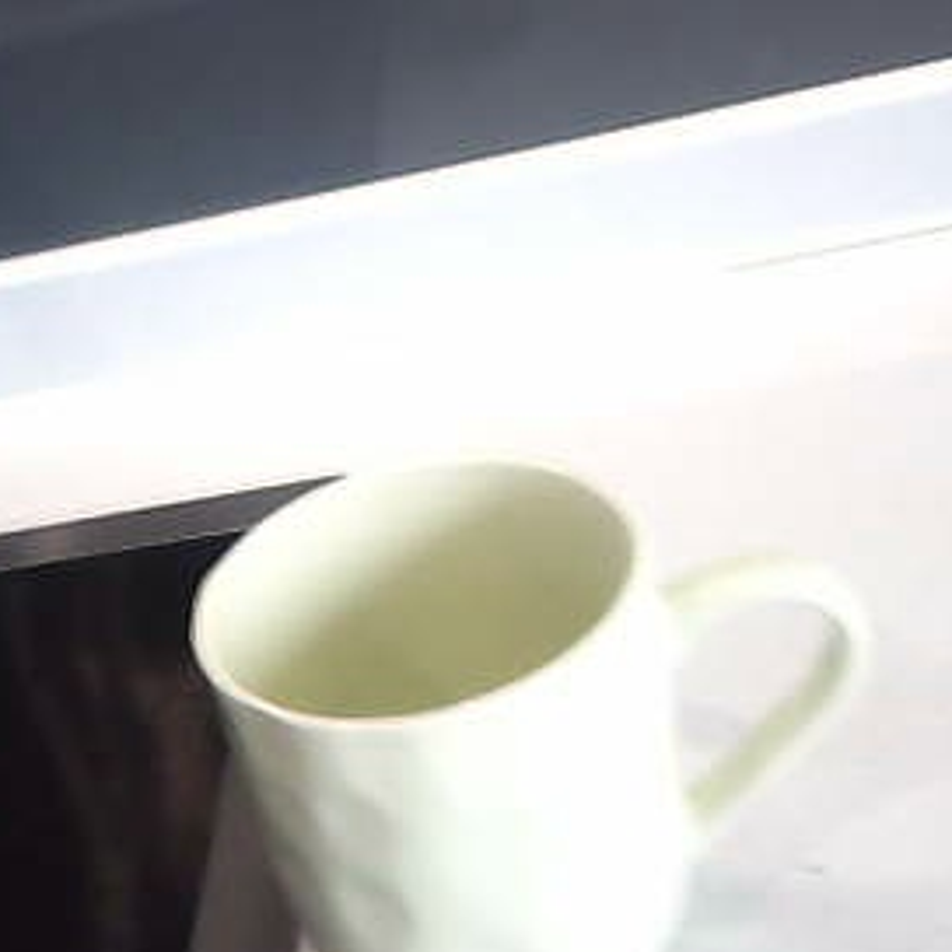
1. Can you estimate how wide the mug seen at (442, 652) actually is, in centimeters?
I'd estimate 11 cm.
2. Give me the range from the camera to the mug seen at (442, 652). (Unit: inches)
About 14 in.
